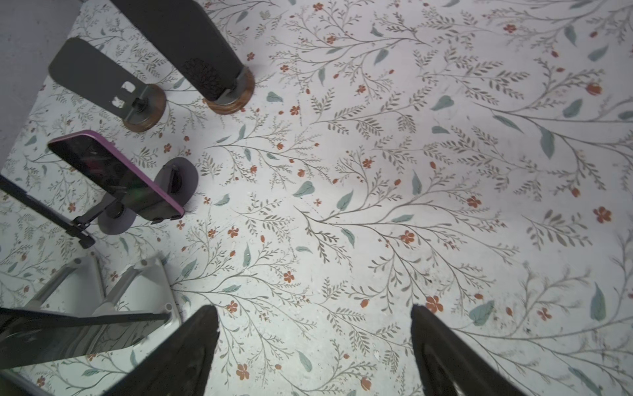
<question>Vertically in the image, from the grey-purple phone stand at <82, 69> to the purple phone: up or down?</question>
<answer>down</answer>
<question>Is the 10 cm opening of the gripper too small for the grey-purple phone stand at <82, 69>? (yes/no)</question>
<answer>no</answer>
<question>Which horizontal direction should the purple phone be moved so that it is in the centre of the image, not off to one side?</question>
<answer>right</answer>
